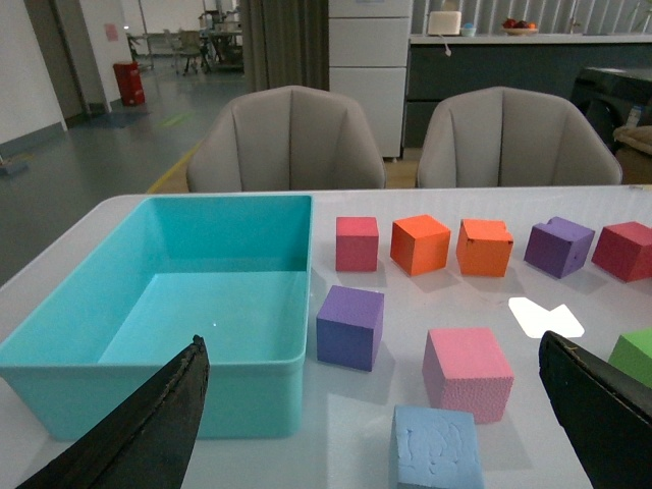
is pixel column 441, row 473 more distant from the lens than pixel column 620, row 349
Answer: No
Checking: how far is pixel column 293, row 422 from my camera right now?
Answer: Approximately 34.4 cm
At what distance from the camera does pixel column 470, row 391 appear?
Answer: Approximately 33.9 cm
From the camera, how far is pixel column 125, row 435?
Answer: Approximately 6.8 cm
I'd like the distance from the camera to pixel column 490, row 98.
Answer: Approximately 103.8 cm
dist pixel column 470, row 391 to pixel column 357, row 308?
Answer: Approximately 12.9 cm
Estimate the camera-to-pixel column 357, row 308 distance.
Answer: Approximately 40.9 cm
